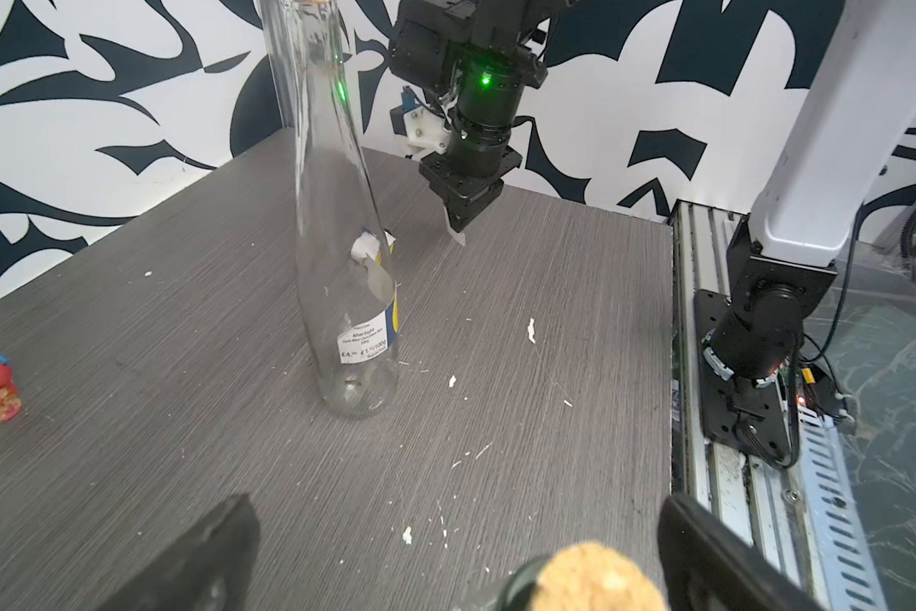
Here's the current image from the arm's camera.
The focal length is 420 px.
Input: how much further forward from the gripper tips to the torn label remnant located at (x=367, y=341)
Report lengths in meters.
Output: 0.206 meters
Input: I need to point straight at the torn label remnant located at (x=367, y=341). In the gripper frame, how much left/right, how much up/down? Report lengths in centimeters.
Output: left by 6.2 centimeters, down by 9.5 centimeters
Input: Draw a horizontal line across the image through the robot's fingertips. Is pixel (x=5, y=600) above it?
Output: no
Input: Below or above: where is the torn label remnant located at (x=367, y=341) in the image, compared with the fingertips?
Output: above
